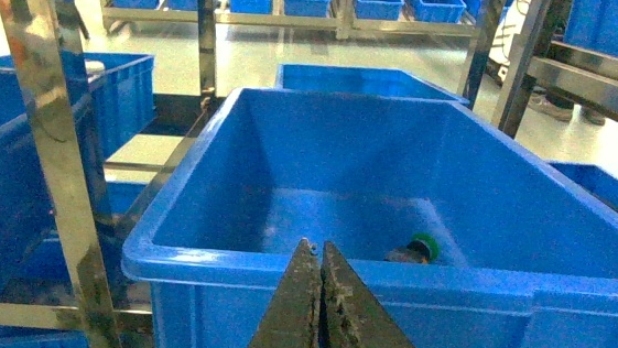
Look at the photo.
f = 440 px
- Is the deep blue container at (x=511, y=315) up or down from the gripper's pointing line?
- Down
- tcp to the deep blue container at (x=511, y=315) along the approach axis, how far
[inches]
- 4.0 inches
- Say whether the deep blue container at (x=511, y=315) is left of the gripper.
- No
